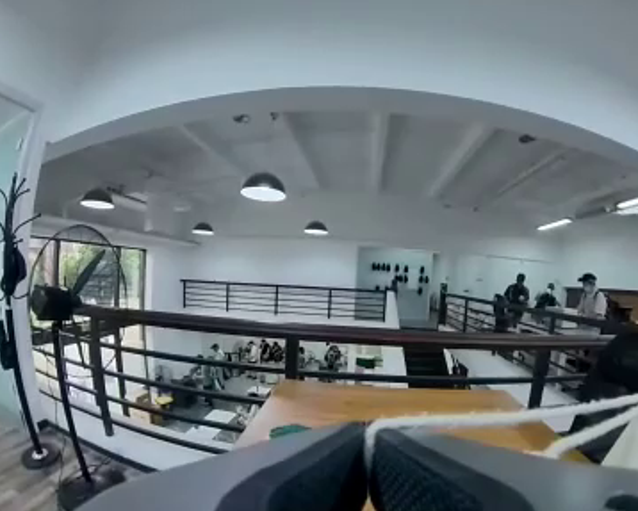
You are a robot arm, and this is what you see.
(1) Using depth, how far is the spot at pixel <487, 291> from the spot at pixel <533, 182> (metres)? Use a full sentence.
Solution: The distance separating the spot at pixel <487, 291> and the spot at pixel <533, 182> is roughly 3.05 m.
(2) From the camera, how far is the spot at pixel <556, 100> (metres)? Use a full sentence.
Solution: The spot at pixel <556, 100> lies at roughly 1.05 m from the camera.
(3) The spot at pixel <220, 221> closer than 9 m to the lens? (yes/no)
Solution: yes
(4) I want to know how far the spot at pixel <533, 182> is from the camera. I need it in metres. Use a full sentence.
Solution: The spot at pixel <533, 182> has a depth from the camera of 4.33 m.
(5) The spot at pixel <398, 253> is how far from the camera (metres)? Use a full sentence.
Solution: Along the camera's viewing axis, the spot at pixel <398, 253> is 7.11 m out.
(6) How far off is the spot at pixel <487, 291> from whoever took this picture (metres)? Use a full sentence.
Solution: From the viewpoint of this photo, the spot at pixel <487, 291> is 6.12 m away.
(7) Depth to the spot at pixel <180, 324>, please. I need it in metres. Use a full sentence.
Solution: Seen from the camera, the spot at pixel <180, 324> lies at a depth of 1.34 m.
